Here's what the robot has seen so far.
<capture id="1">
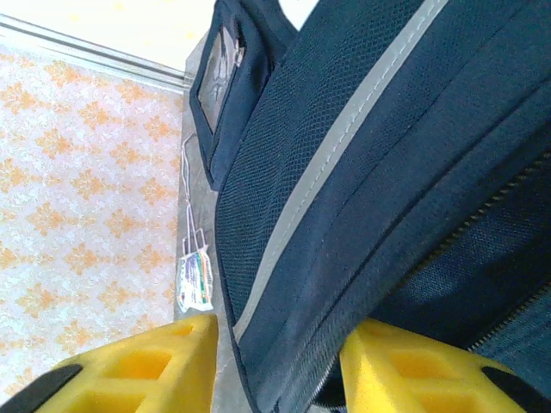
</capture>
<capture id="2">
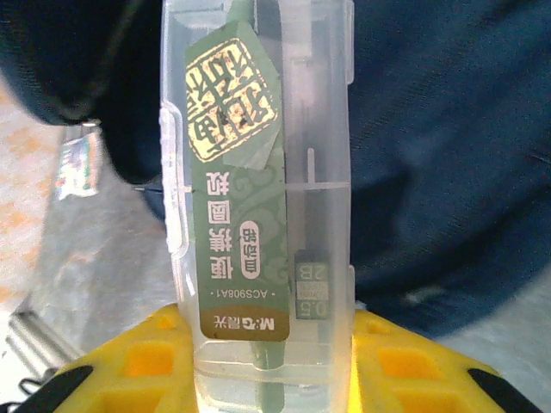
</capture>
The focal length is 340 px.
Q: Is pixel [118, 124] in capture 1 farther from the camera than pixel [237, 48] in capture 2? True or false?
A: True.
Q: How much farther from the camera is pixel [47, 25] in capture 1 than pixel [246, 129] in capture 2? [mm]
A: 538 mm.
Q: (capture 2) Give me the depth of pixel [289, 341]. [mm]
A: 78 mm.
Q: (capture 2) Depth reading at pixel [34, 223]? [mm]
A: 647 mm.
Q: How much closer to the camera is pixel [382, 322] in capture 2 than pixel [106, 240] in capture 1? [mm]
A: 573 mm.
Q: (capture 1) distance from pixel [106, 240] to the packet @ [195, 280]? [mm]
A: 240 mm.
